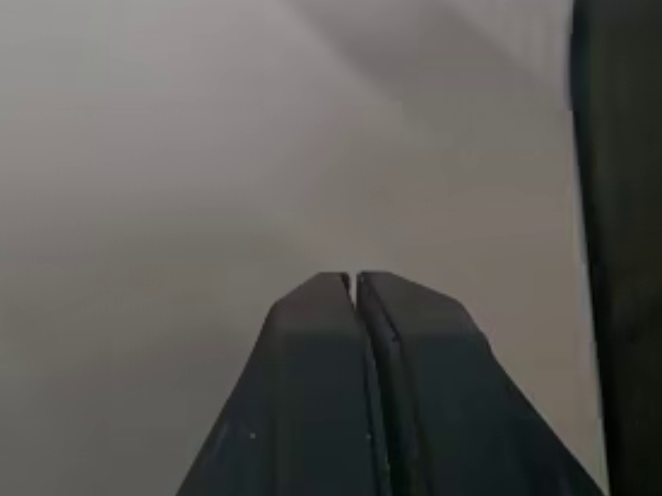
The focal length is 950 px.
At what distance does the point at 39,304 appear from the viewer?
0.338 ft

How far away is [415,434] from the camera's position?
0.067 m

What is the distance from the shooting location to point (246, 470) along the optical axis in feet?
0.217

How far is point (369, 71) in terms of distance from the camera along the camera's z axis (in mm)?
152

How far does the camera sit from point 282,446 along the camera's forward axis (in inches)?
2.63

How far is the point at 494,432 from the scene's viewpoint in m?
0.068

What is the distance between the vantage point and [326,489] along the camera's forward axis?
64mm

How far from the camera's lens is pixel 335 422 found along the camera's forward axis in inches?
2.71

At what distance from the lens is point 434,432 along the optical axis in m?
0.067
